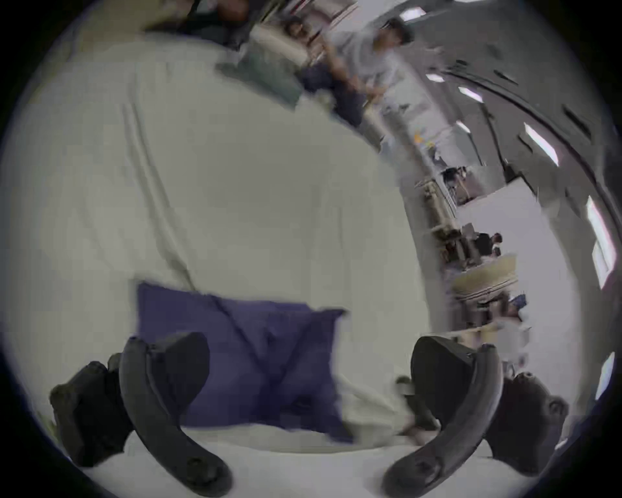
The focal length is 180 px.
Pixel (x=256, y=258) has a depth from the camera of 307 mm.
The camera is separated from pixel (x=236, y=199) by 320 mm.
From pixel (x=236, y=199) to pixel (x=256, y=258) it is 119 mm.
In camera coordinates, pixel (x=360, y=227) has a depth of 563 mm.
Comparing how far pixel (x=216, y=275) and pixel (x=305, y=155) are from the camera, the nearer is pixel (x=216, y=275).
